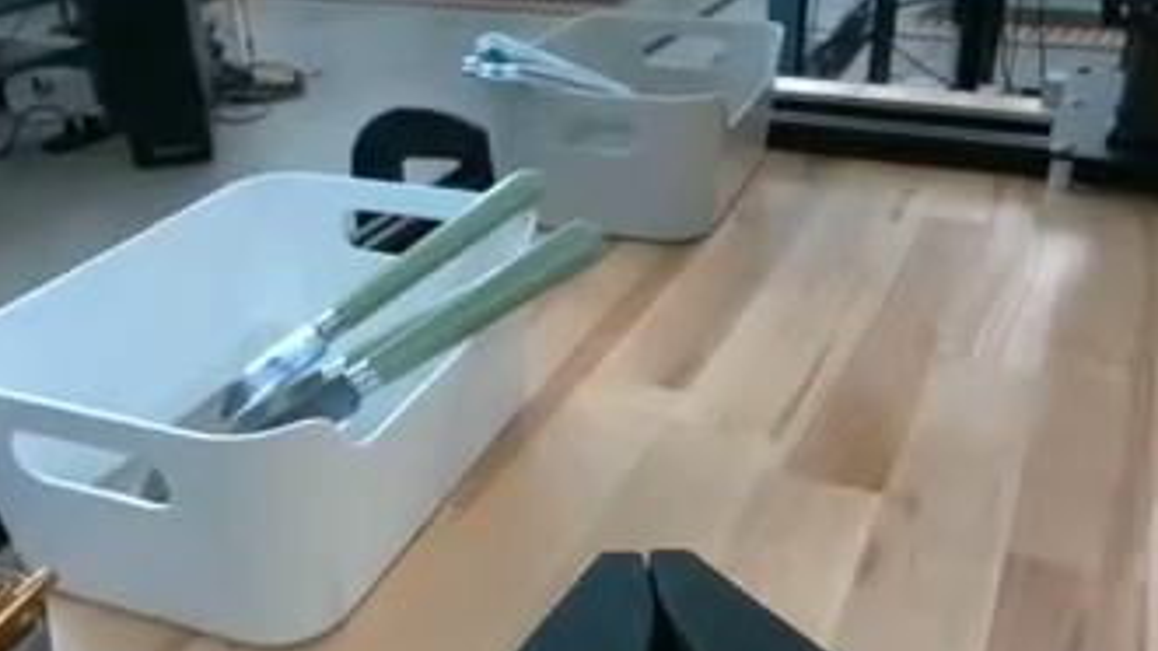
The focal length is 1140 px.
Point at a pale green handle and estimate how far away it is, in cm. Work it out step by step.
Pixel: (512, 201)
Opposite edges: (324, 323), (542, 176)
Span in pixels = √((542 - 324)² + (323 - 176)²) = 263 px
Real span ≈ 10.1 cm
Distance = focal length · real span / span in pixels = 1140 · 10.1 / 263 = 43.8 cm
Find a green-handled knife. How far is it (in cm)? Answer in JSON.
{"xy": [323, 393], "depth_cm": 39.8}
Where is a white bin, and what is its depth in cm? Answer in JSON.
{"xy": [239, 554], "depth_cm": 32.3}
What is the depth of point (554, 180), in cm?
61.9
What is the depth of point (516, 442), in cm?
44.8
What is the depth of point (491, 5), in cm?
518.3
